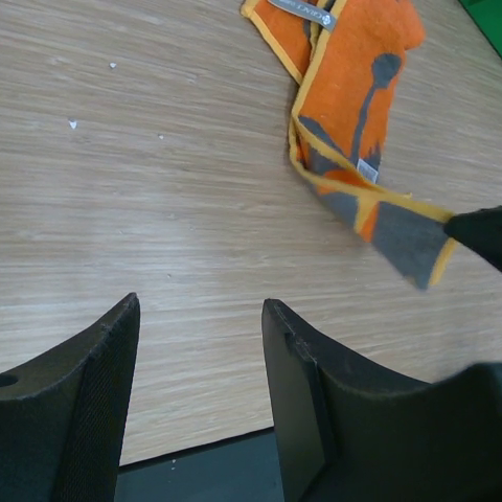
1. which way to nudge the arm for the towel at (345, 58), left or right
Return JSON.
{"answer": "right"}
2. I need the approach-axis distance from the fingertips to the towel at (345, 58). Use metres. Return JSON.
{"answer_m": 0.292}
